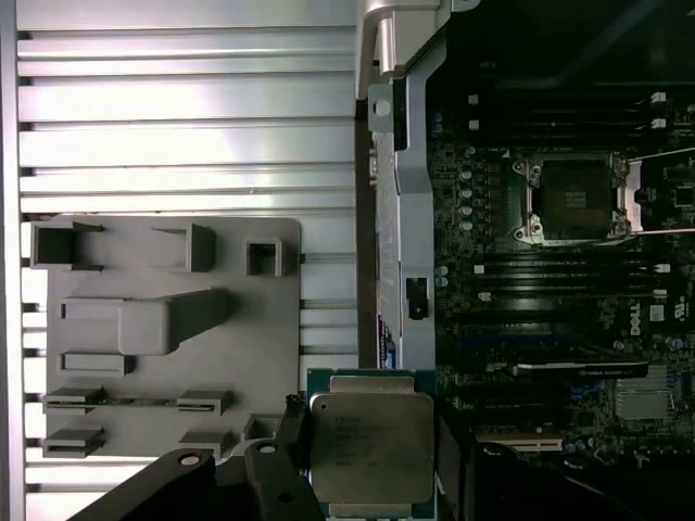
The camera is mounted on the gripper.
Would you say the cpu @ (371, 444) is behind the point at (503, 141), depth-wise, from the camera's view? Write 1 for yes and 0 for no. 0
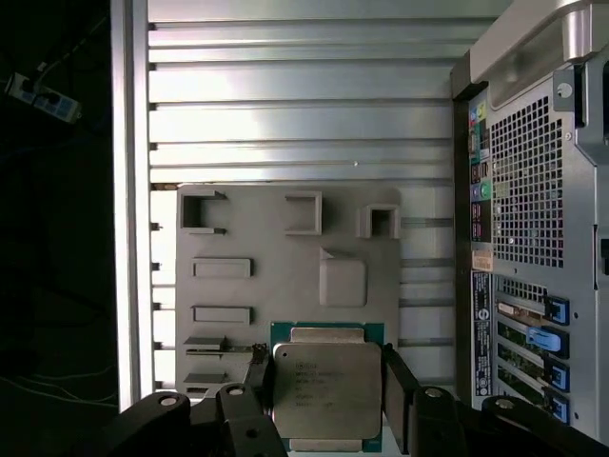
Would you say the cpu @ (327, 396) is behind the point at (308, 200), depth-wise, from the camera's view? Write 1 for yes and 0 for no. 0
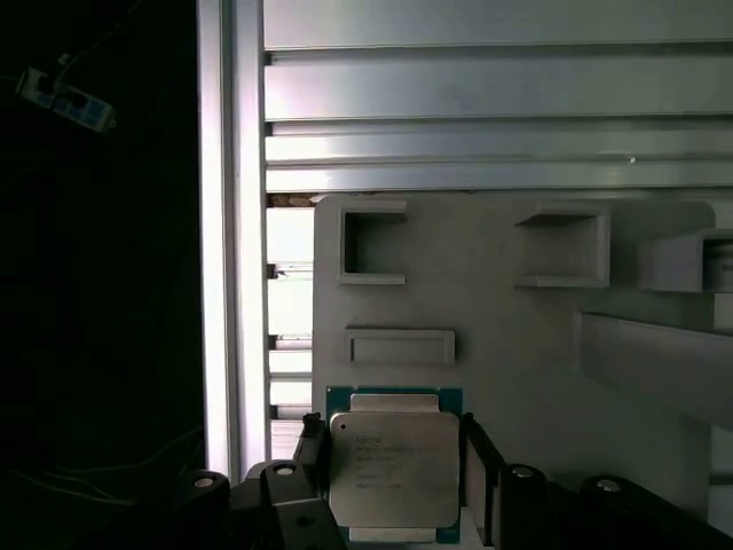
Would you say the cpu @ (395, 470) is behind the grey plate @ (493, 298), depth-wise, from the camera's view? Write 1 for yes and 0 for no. 0
